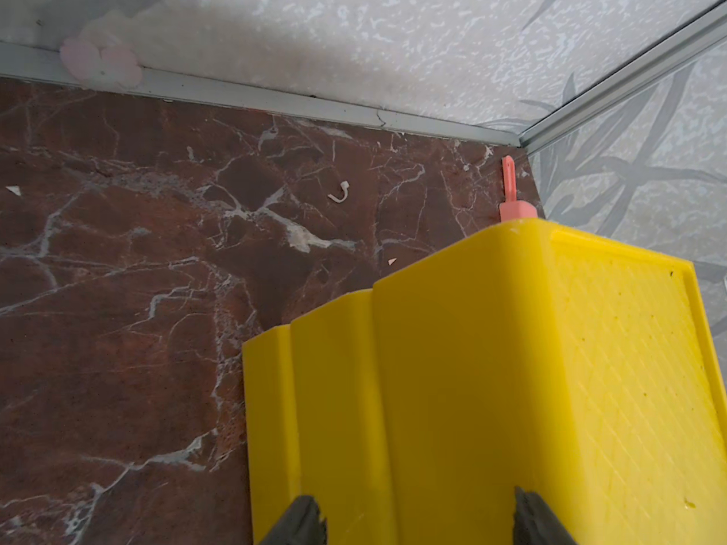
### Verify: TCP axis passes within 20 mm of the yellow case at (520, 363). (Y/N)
N

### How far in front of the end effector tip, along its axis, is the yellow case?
21 mm

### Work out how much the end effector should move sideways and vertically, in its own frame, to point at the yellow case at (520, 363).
right 27 mm, then up 27 mm

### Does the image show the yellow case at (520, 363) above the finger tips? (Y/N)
Y

